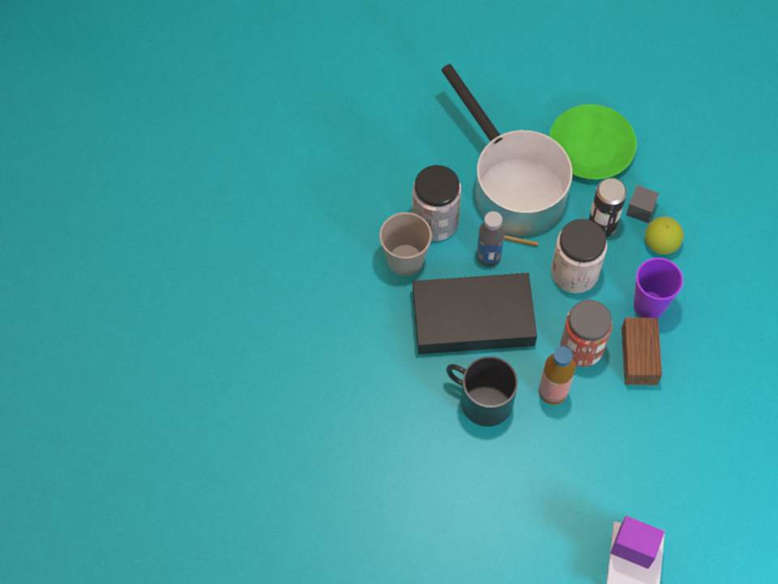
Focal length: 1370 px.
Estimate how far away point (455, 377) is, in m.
2.353
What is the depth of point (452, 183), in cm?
238.9
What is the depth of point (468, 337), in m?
2.372
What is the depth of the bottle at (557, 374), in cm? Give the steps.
True size ≈ 4.9 cm
Edge pixels: (543, 371), (572, 379)
Size in the image = √((572 - 543)² + (379 - 371)²) = 30 px
Depth = focal length · true size / size in the image = 1370 · 4.9 / 30 = 223.8 cm
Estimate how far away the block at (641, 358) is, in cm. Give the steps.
True size ≈ 11.5 cm
Edge pixels: (639, 318), (643, 384)
Size in the image = √((643 - 639)² + (384 - 318)²) = 66 px
Depth = focal length · true size / size in the image = 1370 · 11.5 / 66 = 238.7 cm
